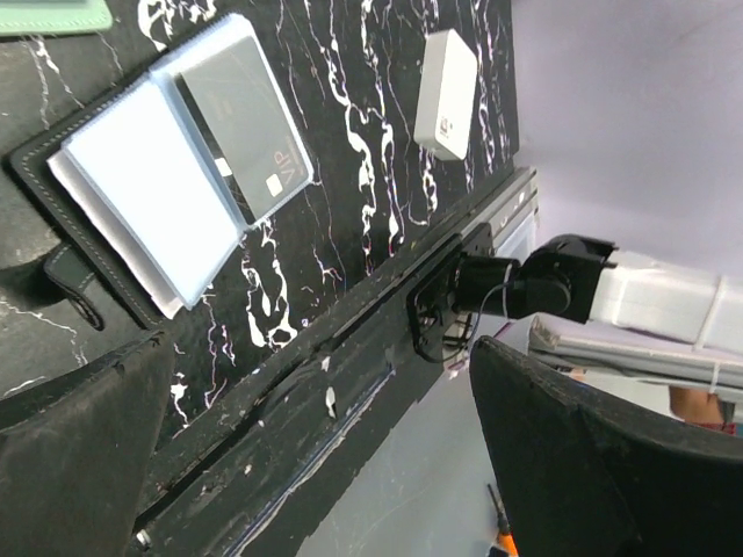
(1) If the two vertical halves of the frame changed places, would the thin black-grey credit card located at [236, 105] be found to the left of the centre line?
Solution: No
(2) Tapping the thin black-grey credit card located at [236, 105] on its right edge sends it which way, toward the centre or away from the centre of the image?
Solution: Away from the centre
